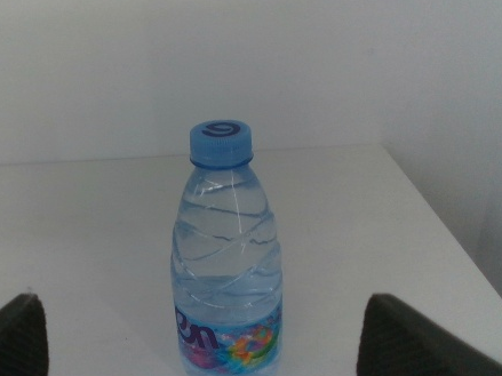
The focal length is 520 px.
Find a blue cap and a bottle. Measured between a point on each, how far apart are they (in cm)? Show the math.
Blue cap: pixel (220, 137), depth ≈ 24.9 cm
Bottle: pixel (225, 252), depth ≈ 26.7 cm
Gap in the image plane ≈ 5.7 cm
Depth gap = 26.7 − 24.9 = 1.8 cm
Distance = √(gap in the image plane² + depth gap²) = √(5.7² + 1.8²) = 6.0 cm
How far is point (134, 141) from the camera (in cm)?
64.8
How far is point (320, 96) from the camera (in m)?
0.610
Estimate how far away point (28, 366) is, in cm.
10.5
